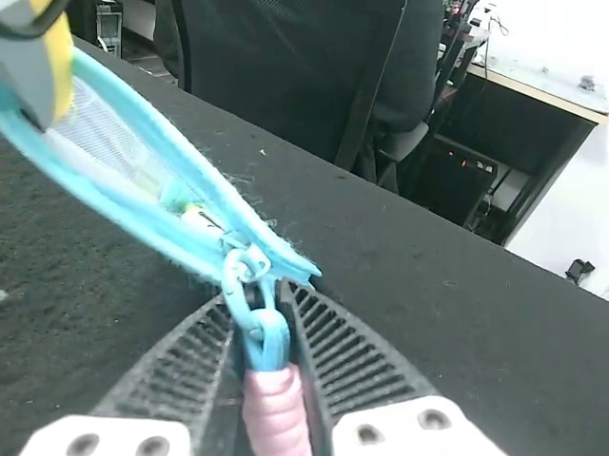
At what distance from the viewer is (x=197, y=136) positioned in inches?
16.84

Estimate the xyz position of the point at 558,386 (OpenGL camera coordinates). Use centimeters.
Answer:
(17.6, -11.3, -30.7)

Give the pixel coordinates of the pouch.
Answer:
(114,152)

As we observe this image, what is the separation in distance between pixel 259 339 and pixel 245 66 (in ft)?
2.213

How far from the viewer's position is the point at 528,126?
1309 millimetres

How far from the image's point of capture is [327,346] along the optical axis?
10.0 cm

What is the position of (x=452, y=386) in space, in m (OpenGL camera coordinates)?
(0.091, -0.103, -0.279)

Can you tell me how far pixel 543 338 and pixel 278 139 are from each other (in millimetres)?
317

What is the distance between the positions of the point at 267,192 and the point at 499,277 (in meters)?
0.223

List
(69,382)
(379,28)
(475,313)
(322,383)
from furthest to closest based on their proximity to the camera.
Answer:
(379,28) → (475,313) → (69,382) → (322,383)

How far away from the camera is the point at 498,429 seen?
262 mm

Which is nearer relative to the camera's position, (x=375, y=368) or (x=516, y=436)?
(x=375, y=368)

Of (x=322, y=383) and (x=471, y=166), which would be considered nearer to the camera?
(x=322, y=383)

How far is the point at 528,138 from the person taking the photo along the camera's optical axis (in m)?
1.326

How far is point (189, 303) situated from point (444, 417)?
21.5cm

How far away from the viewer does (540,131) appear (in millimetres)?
1307

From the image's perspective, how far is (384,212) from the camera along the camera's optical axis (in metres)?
0.420

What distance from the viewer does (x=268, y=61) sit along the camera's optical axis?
68.9cm
